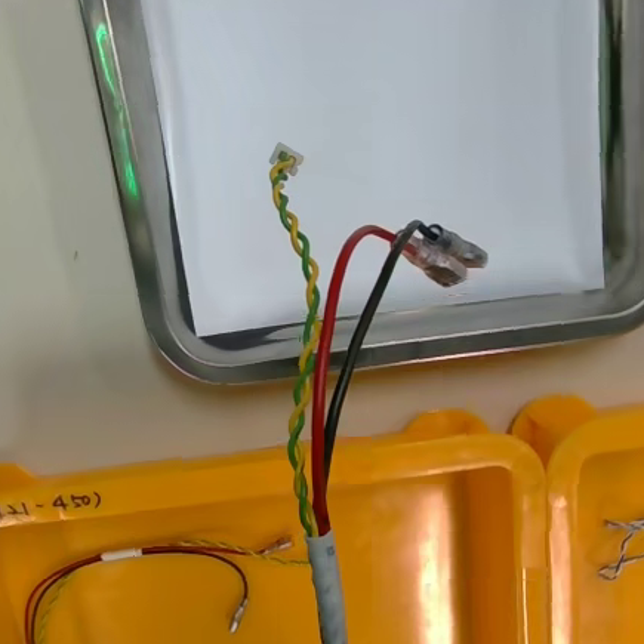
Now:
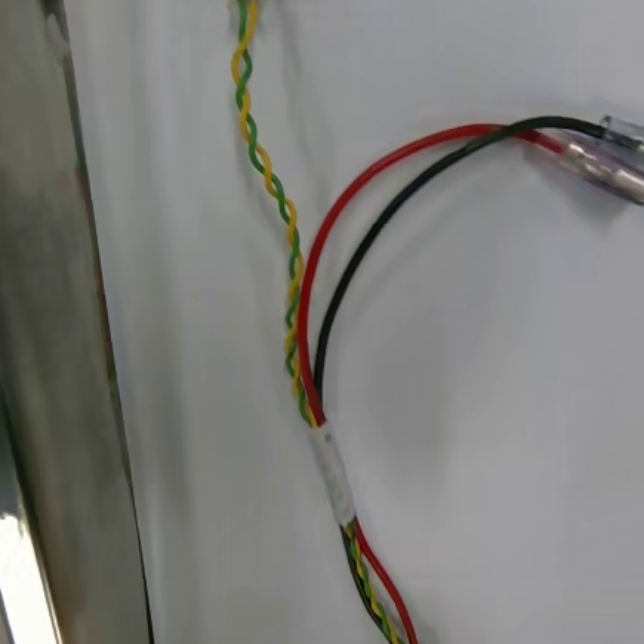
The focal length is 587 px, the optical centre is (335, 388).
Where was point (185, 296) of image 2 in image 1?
[181, 26]
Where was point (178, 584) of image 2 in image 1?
[185, 184]
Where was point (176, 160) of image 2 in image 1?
out of view
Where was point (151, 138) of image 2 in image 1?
out of view
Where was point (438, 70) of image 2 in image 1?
out of view
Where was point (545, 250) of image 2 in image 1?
out of view
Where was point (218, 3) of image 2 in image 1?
out of view
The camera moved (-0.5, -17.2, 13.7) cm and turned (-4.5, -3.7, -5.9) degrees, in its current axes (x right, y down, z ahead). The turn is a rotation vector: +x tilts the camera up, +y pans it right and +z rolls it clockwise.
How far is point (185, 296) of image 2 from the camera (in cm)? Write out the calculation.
Match in image 1: (181, 26)
Lens distortion: small
Without the rotation = (181, 26) rotated by (4.5, 3.7, 5.9) degrees = (255, -48)
Disparity in y = -48 - 296 = -344 px
Pixels from centre = -48 - 388 = -436 px
Depth = (focal length · move down - pixels from centre · move ahead) / disparity = (587 · (-17.2) - (-436) · 13.7) / (-344) = (-10096.4 - (-5973.2)) / (-344) = -4123.2 / (-344) = 12.0 cm
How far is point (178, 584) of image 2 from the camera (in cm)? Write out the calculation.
Match in image 1: (185, 184)
Lens distortion: small
Without the rotation = (185, 184) rotated by (4.5, 3.7, 5.9) degrees = (245, 121)
Disparity in y = 121 - 584 = -463 px
Pixels from centre = 121 - 388 = -267 px
Depth = (focal length · move down - pixels from centre · move ahead) / disparity = (587 · (-17.2) - (-267) · 13.7) / (-463) = (-10096.4 - (-3657.9)) / (-463) = -6438.5 / (-463) = 13.9 cm
